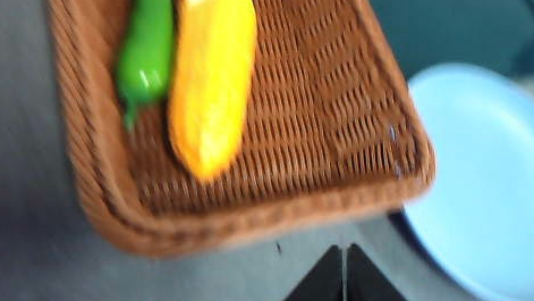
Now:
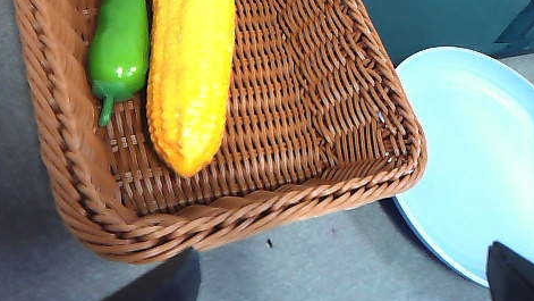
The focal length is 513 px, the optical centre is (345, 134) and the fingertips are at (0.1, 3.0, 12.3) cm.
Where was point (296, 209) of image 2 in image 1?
[306, 212]
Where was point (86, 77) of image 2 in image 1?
[113, 83]
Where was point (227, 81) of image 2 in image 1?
[245, 93]
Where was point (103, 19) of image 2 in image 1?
[131, 30]
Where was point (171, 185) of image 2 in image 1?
[187, 188]
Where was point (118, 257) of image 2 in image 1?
[134, 250]
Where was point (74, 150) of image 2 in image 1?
[99, 148]
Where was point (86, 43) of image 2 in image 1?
[114, 52]
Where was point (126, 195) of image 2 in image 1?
[144, 196]
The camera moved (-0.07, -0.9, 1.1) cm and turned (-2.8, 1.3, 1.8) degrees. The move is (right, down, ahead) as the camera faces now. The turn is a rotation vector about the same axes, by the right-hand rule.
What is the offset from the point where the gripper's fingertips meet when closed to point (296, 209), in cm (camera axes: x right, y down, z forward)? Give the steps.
Same point in image 1: (306, 212)
Lens distortion: small
Corrected for the turn = (306, 212) rotated by (2.8, -1.3, -1.8) degrees = (297, 188)
Disparity in y = 188 - 209 = -21 px
Pixels from centre = 188 - 134 = 54 px
Depth = (focal length * move down - pixels from centre * move ahead) / disparity = (513 * (-0.9) - 54 * 1.1) / (-21) = (-461.7 - 59.4) / (-21) = -521.1 / (-21) = 24.8 cm
Right of the camera = (x - centre x) * depth / focal length = (296 - 345) * 24.8 / 513 = -2.4 cm
Down from the camera = (y - centre y) * depth / focal length = (209 - 134) * 24.8 / 513 = 3.6 cm
Offset = (right, down, depth) - fingertips = (-2.4, 3.6, 24.8) - (0.1, 3.0, 12.3) = (-2.5, 0.6, 12.5) cm
Would closing now pinch that exact spot? no
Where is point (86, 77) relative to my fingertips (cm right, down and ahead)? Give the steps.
Same point in image 1: (113, 83)
Lens distortion: small, but the shift is too small to rely on once the turn is undone
Depth by eye ≈ 27.6 cm
Right of the camera ≈ -13.8 cm
Down from the camera ≈ -3.0 cm
Offset = (right, down, depth) - fingertips = (-13.8, -3.0, 27.6) - (0.1, 3.0, 12.3) = (-13.9, -6.0, 15.3) cm
Would closing now pinch that exact spot? no
